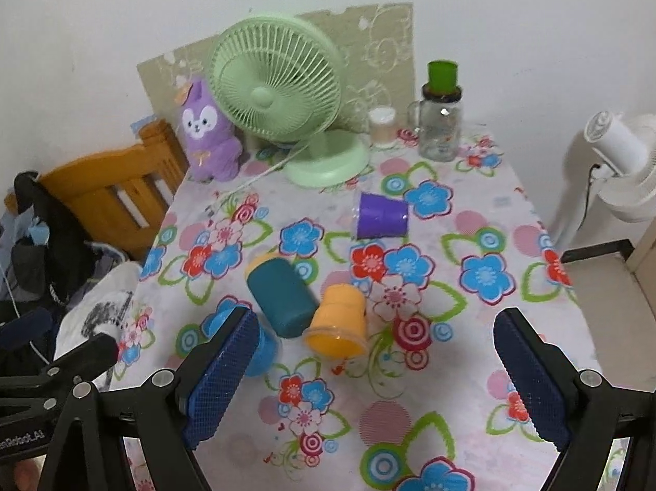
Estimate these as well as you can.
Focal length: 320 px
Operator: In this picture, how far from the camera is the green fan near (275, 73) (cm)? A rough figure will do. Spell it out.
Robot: Thirty-seven centimetres.
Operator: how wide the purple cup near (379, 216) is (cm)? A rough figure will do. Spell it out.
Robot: Eight centimetres.
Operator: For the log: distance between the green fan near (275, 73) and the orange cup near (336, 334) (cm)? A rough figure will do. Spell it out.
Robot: Thirty-three centimetres.
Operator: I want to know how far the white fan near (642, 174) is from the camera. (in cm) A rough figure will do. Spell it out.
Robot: Fifty-four centimetres.
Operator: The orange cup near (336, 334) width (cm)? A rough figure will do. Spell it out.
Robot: Six centimetres.
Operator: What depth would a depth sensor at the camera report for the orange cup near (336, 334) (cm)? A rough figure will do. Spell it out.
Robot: Thirty-two centimetres.
